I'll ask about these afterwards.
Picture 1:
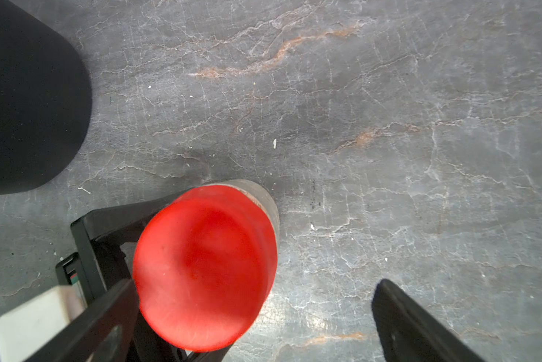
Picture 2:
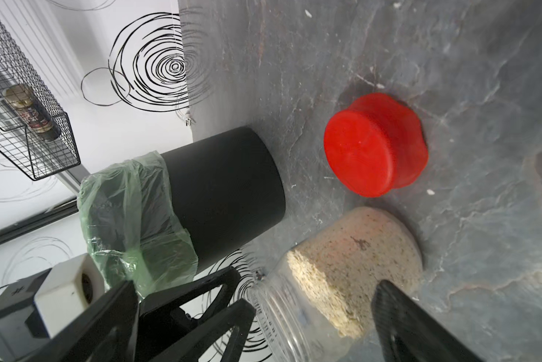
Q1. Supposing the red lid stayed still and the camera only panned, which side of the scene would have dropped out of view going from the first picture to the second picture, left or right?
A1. right

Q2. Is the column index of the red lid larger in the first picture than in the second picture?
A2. no

